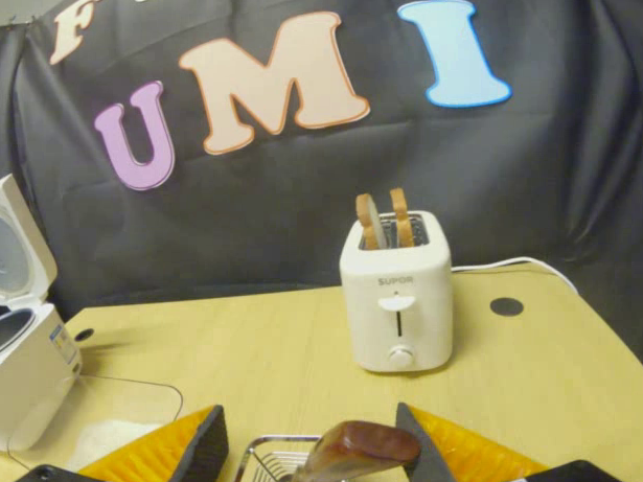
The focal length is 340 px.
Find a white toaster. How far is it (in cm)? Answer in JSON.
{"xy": [394, 276], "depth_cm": 33.4}
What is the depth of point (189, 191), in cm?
72.5
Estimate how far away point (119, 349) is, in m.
0.566
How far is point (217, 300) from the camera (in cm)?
69.8
